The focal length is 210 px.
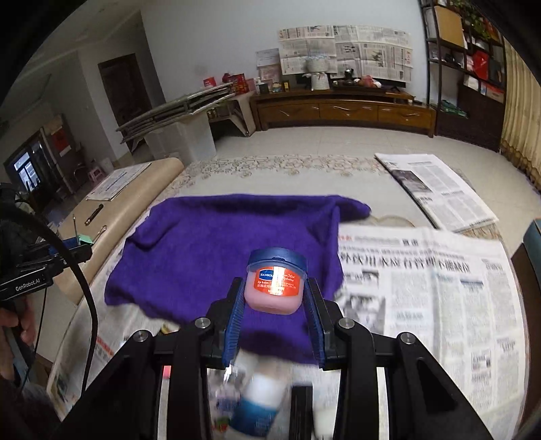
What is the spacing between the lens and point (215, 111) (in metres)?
1.870

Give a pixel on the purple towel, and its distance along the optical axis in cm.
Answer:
(210, 244), 31.5 cm

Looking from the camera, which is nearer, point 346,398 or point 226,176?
point 346,398

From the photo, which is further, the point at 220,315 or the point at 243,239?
the point at 243,239

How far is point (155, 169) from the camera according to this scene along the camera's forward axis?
0.528 meters

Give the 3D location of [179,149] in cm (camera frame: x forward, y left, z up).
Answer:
(139.7, 72.9, 63.2)

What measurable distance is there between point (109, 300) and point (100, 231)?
193 mm

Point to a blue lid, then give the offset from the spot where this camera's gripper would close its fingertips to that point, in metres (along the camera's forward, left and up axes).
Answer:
(278, 257), offset (-0.015, -0.001, 0.022)

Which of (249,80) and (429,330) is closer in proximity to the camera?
(429,330)

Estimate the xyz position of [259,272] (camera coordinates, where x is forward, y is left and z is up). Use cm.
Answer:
(11.2, 0.8, -2.2)

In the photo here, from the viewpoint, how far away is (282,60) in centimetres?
150.2

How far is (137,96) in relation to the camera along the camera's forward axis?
2.649 metres

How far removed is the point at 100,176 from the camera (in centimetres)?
252.3

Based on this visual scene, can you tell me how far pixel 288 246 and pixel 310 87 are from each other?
1.937m

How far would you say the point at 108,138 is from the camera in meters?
2.352

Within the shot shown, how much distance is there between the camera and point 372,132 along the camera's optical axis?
1587 millimetres

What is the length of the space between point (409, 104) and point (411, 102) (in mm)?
86

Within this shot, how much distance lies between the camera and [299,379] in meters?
0.166

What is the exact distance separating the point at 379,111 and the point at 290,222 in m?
1.851
